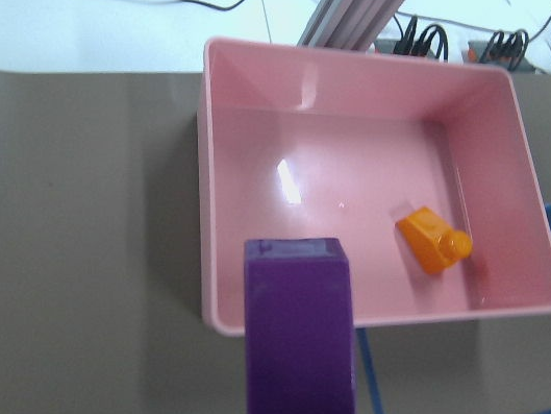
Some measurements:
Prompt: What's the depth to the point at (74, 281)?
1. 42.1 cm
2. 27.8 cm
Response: 1

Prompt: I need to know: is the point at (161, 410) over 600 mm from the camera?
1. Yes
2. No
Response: 2

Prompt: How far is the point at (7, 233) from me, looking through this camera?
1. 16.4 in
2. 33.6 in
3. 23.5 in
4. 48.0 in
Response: 1

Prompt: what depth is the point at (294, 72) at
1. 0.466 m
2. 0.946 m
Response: 1

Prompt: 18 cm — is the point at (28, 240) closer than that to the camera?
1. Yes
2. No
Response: 2

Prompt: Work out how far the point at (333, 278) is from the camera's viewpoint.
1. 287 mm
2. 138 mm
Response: 2

